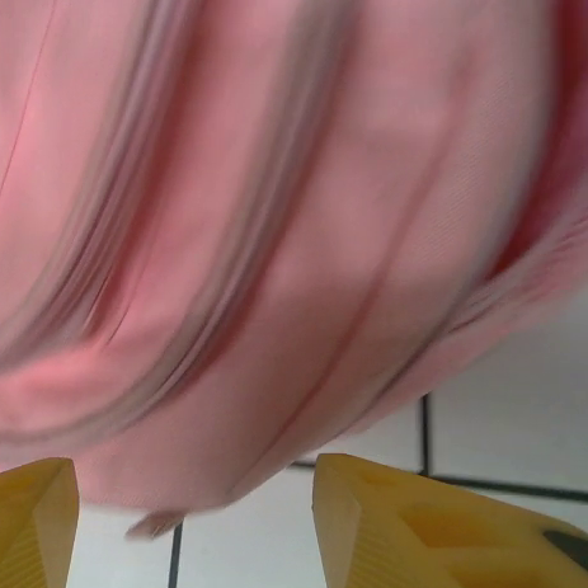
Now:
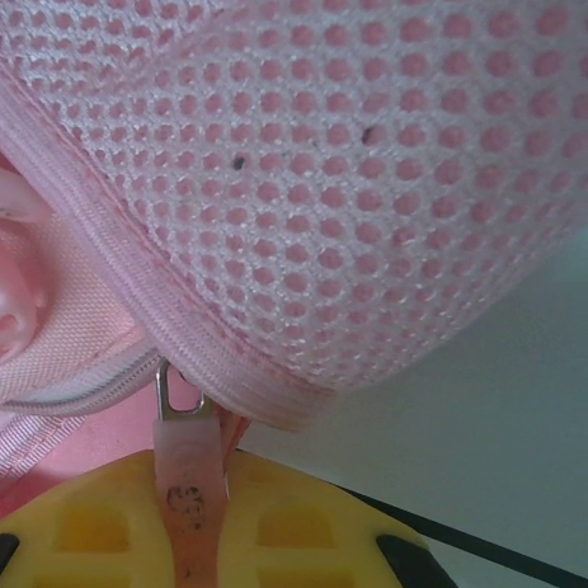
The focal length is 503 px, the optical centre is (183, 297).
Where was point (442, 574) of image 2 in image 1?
on the gripper
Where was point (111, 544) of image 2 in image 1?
on the gripper
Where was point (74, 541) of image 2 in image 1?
on the gripper
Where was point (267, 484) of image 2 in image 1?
on the gripper
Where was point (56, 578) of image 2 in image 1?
on the gripper
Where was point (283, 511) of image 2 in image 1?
on the gripper
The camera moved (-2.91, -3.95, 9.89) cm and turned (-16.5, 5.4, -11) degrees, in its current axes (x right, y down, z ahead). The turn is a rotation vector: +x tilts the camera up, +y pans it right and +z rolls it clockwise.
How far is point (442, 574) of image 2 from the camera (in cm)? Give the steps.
In image 1: it moves with the camera, so can't triangulate
Depth ≈ 5.5 cm
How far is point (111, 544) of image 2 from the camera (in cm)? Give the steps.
In image 1: it moves with the camera, so can't triangulate
Depth ≈ 6.1 cm
